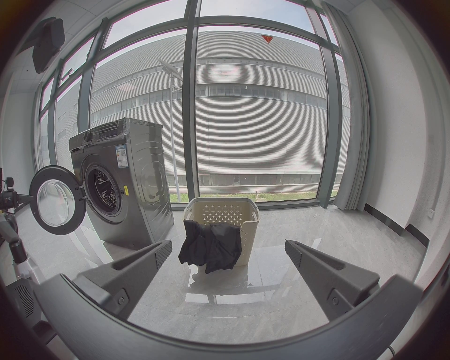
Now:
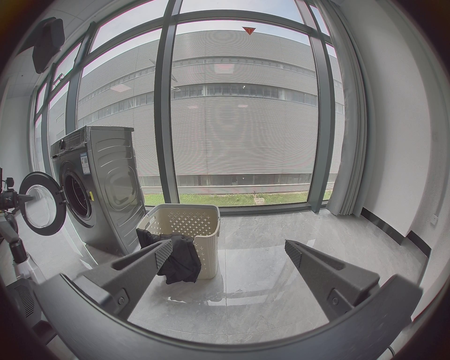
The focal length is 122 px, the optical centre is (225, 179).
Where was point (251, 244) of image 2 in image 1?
[273, 234]
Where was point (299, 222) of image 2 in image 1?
[311, 215]
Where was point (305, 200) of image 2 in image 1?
[313, 196]
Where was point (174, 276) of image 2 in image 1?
[219, 263]
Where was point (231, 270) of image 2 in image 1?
[260, 257]
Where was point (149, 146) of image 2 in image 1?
[172, 144]
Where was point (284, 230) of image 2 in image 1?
[299, 222]
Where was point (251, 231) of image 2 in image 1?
[271, 224]
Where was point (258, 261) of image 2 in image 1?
[282, 248]
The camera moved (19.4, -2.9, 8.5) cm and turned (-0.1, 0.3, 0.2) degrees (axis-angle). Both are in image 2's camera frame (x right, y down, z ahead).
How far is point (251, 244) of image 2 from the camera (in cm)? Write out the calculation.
Match in image 1: (273, 234)
Lens distortion: too large to triangulate
Depth by eye ≈ 79.9 cm
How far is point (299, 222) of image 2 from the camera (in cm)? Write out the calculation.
Match in image 1: (311, 215)
Lens distortion: too large to triangulate
Depth by eye ≈ 99.5 cm
